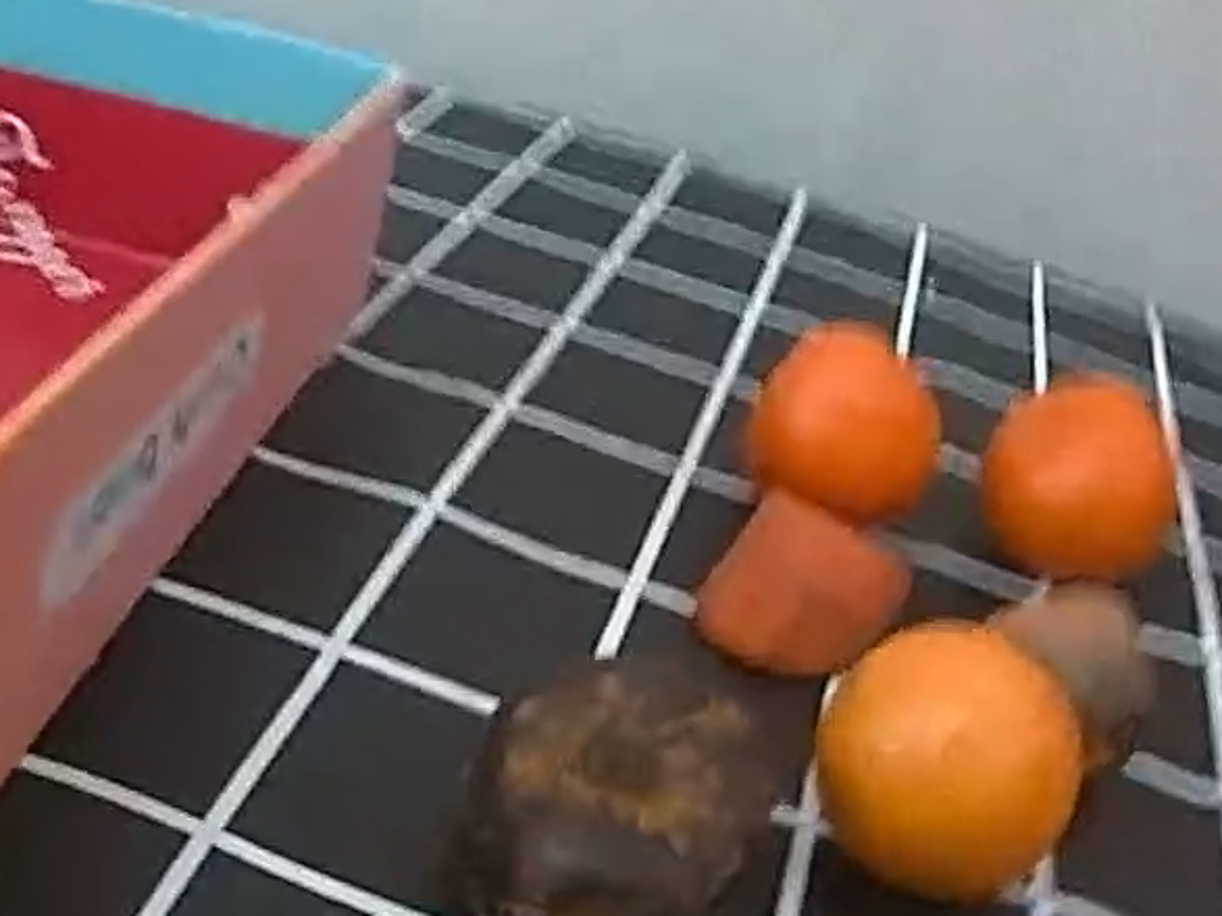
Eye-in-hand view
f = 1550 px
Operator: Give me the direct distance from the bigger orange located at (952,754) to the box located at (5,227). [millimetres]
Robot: That's roughly 244 mm.
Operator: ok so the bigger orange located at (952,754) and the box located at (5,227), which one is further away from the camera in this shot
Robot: Looks like the box.
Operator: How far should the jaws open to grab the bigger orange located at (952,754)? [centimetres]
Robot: 3.8 cm or so.
